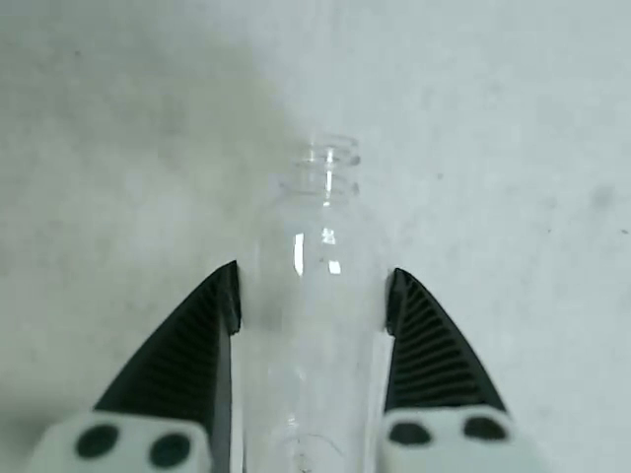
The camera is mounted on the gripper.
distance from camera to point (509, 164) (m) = 0.161
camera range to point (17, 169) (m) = 0.161
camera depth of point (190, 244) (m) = 0.172
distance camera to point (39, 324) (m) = 0.186
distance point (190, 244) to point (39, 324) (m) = 0.076
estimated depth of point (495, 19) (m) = 0.143
